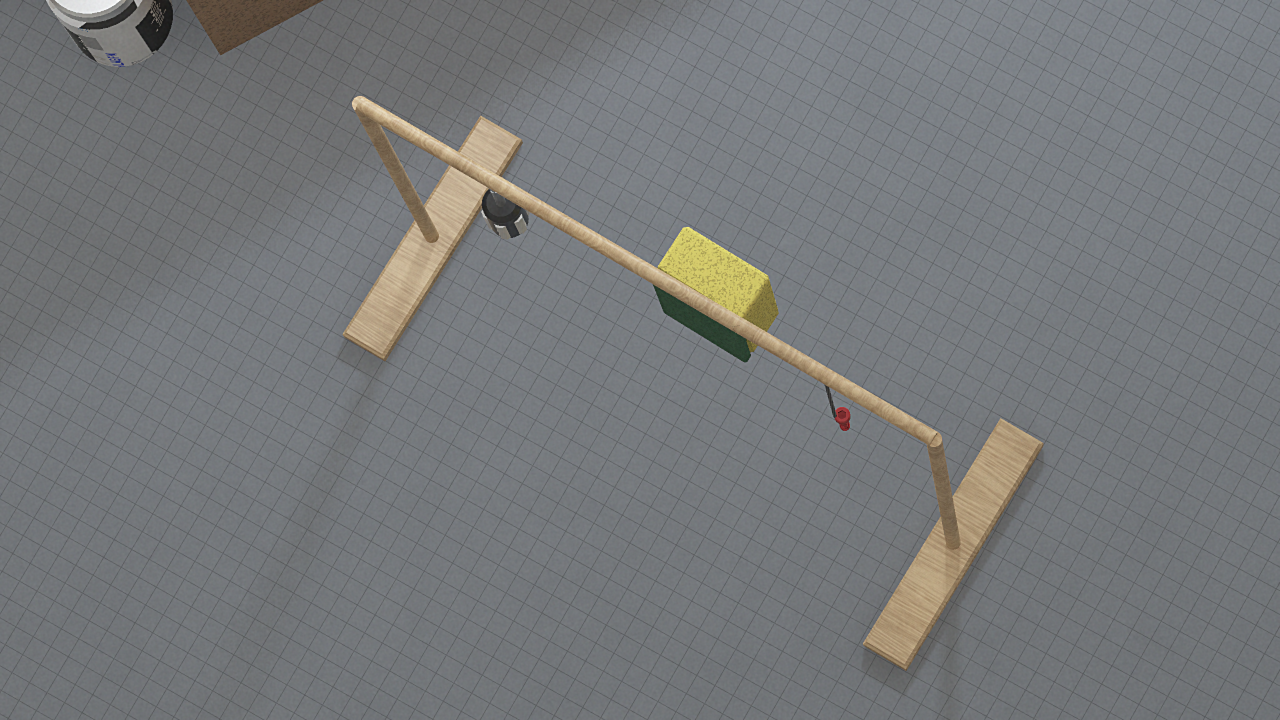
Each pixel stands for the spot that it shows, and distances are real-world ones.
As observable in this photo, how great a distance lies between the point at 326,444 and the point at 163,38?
0.906ft

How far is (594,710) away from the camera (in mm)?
3294

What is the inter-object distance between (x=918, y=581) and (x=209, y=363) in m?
0.46

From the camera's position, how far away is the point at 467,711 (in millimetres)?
3300

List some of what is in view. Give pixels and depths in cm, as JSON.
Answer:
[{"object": "sponge", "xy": [718, 286], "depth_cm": 301.4}]

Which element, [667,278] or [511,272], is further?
[511,272]

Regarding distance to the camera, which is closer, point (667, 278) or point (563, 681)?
point (667, 278)

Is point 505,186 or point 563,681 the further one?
point 563,681

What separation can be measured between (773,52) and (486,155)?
0.19 m

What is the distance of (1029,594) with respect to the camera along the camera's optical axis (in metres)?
3.29

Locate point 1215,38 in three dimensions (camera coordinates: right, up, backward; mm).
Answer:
(351, 196, -3347)

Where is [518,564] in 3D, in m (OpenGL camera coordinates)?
(-0.074, -0.124, -3.316)

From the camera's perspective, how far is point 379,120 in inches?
119.56

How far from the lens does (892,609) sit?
327.8 centimetres

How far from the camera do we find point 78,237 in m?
3.38

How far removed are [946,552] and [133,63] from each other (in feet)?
1.94

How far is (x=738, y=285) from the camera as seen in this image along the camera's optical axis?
3.01 metres

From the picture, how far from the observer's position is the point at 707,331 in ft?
10.07
